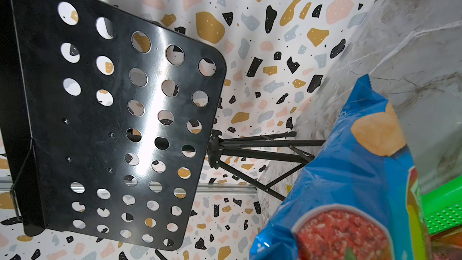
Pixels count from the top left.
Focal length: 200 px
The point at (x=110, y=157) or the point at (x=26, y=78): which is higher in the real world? the point at (x=26, y=78)
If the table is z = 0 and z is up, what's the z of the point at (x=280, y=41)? 15.6 cm
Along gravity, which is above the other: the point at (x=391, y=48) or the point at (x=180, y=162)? the point at (x=180, y=162)
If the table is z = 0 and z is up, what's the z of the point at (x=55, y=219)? 57.3 cm
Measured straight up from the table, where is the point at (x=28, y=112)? 57.9 cm
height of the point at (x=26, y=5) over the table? 55.6 cm
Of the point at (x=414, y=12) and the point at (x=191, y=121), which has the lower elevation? the point at (x=414, y=12)
